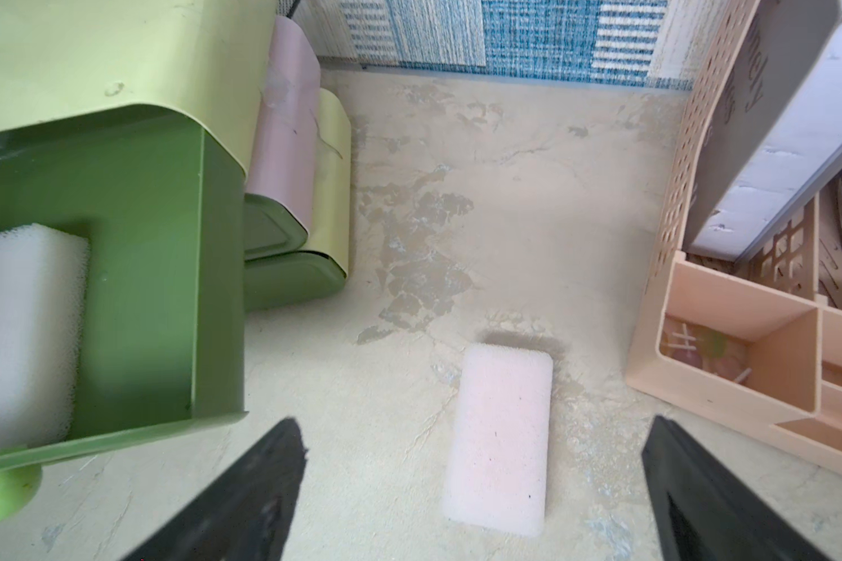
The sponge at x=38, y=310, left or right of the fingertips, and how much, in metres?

Left 0.236 metres

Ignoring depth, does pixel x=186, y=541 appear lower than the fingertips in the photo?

Yes

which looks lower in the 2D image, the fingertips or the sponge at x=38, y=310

The fingertips

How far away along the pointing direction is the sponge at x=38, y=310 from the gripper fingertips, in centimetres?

About 10.0 centimetres

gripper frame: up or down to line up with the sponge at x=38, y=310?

Down

